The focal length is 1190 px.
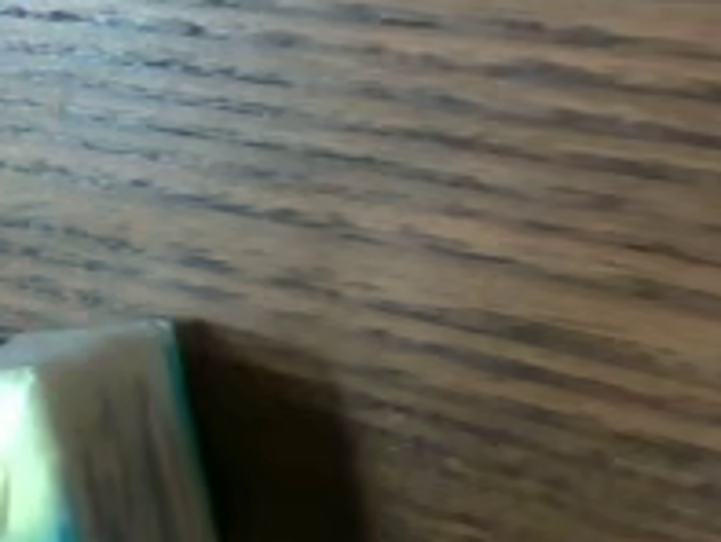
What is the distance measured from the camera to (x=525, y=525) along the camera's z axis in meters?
0.10

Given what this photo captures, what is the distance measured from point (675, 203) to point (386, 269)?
2.2cm

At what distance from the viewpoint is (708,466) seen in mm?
94

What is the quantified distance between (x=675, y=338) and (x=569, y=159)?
0.01 meters

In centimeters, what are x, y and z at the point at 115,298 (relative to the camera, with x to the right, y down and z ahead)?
(-2.3, 0.2, 10.8)

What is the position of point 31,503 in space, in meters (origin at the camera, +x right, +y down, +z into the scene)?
(-0.024, 0.017, 0.084)

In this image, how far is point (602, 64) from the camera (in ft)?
0.30

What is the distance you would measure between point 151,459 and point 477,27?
0.04 meters

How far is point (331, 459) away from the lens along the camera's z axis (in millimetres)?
104

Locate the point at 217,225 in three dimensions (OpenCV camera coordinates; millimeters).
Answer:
(-13, -4, 104)

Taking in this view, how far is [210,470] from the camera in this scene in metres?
0.11

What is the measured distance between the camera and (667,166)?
92 millimetres

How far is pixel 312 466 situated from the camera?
10.4 centimetres

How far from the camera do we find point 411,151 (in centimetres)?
9.7

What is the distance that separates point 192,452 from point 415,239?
27 millimetres

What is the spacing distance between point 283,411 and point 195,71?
0.03 meters

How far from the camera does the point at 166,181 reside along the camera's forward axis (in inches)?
4.11
